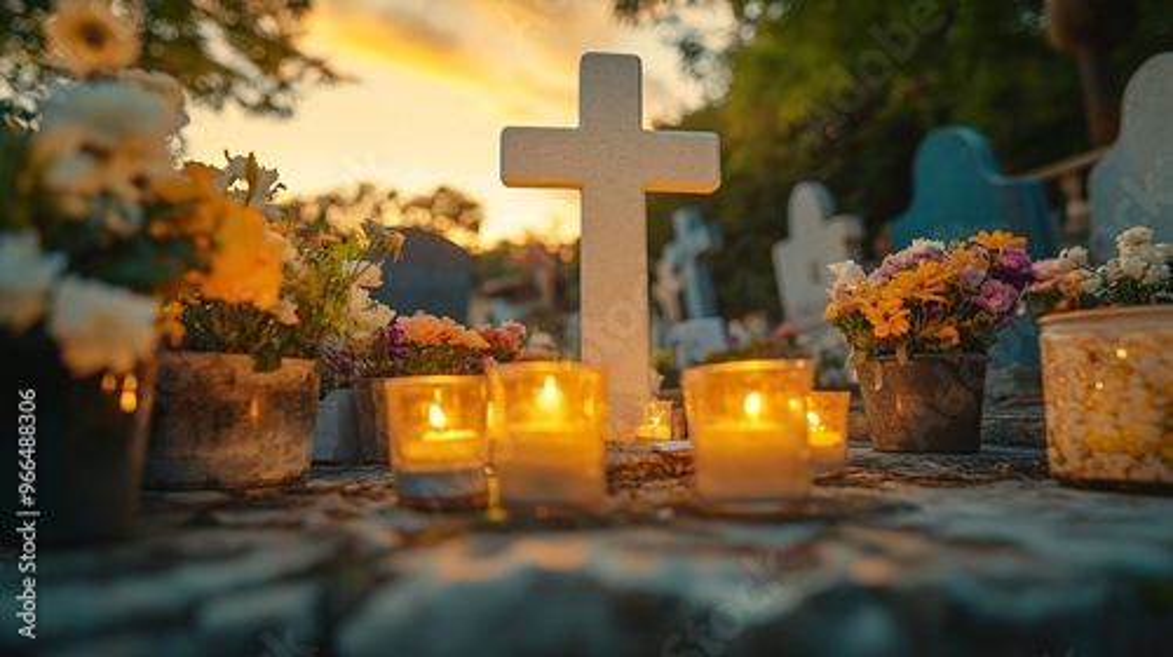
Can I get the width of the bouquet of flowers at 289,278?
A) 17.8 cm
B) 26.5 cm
A
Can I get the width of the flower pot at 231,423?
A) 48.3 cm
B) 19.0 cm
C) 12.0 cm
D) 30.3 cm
C
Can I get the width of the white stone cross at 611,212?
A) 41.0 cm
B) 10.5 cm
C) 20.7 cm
C
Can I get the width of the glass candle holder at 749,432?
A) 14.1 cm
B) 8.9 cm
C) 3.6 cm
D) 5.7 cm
B
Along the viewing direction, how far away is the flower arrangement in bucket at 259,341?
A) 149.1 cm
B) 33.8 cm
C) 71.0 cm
C
